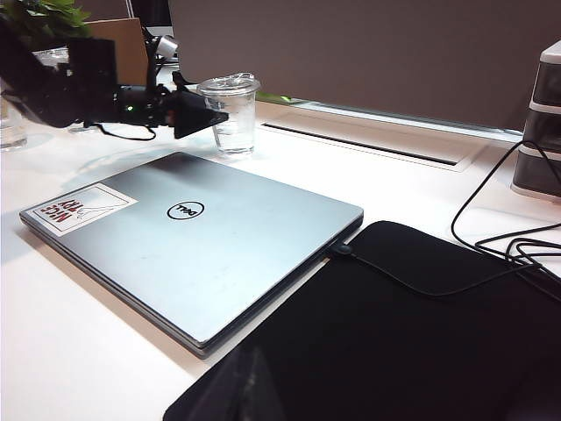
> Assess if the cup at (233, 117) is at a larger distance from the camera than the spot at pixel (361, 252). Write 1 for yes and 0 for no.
1
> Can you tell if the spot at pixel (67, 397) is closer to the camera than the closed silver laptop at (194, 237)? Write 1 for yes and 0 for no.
1
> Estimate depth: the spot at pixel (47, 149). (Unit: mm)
approximately 705 mm
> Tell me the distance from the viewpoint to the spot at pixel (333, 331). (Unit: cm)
approximately 29.0 cm
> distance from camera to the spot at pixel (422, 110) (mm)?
approximately 682 mm
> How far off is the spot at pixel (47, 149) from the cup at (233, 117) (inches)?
approximately 14.2 in
